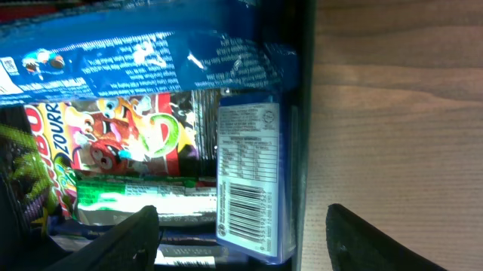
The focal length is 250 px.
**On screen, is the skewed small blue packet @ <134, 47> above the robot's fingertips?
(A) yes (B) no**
A

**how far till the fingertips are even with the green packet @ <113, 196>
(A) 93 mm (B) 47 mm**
B

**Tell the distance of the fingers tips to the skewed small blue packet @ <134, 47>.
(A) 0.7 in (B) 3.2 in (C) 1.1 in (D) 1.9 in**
B

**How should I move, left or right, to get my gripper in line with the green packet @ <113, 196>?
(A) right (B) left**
B

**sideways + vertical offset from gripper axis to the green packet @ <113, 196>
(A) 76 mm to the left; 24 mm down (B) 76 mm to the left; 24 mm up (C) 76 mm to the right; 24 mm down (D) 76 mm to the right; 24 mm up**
A

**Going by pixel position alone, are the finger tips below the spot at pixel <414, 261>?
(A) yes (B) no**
B

